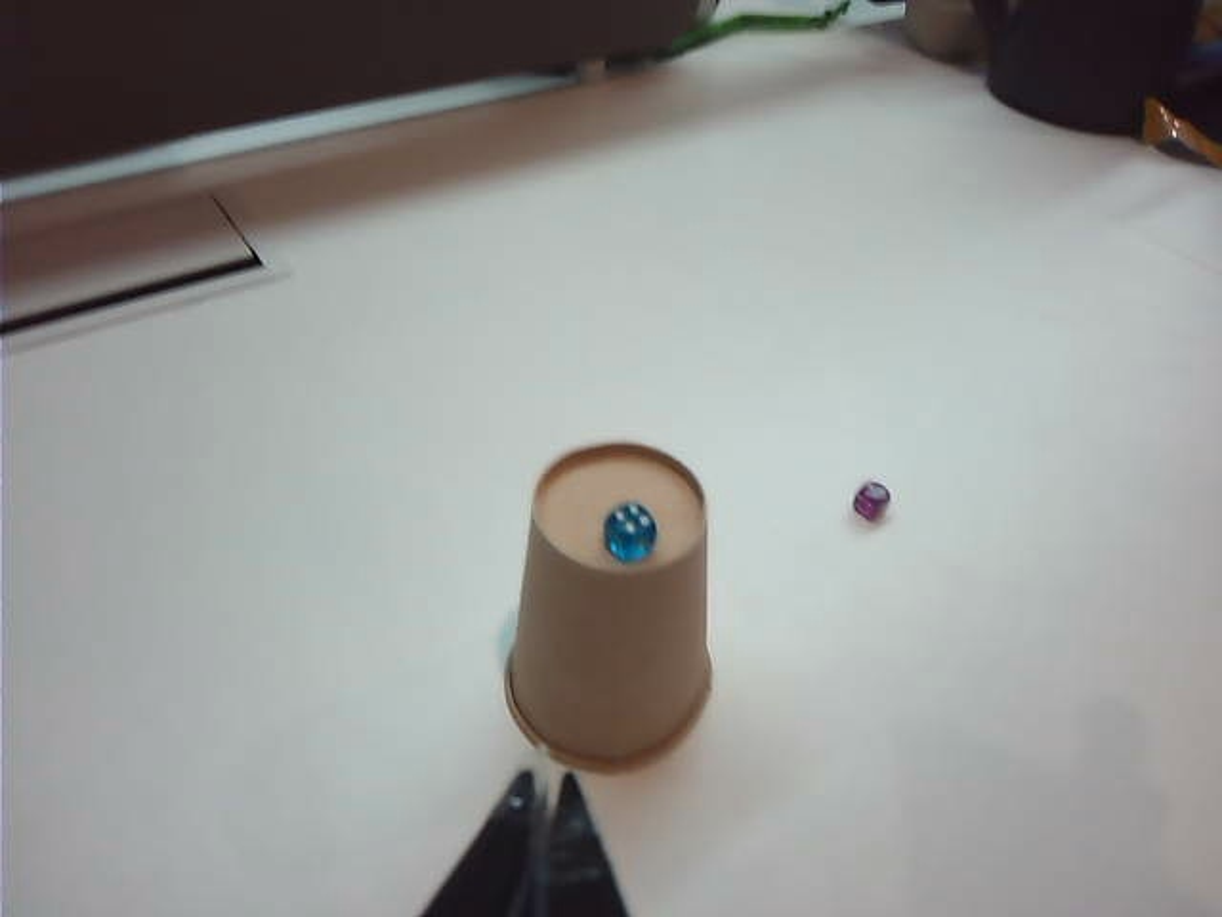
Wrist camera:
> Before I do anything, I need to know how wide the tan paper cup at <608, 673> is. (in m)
0.059
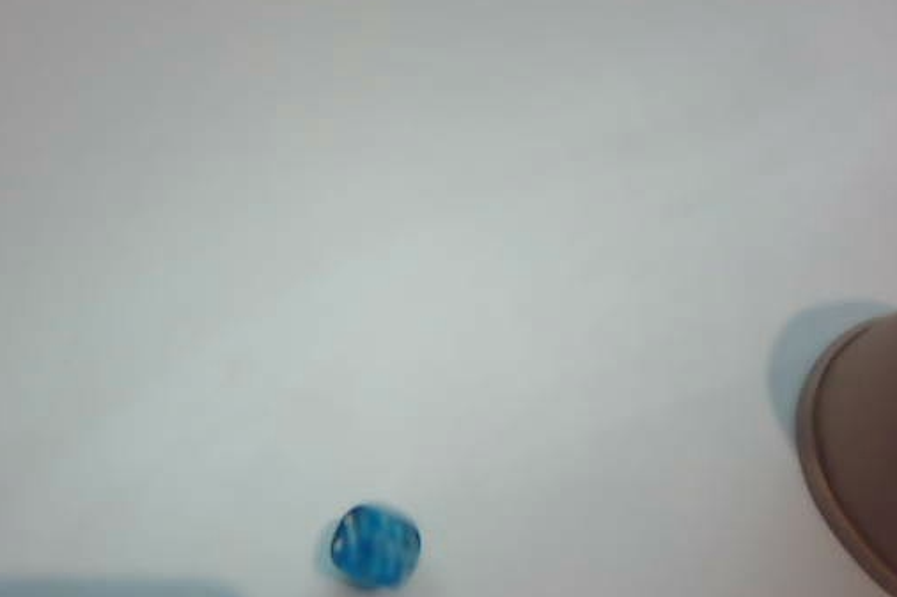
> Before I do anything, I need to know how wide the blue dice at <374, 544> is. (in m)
0.017
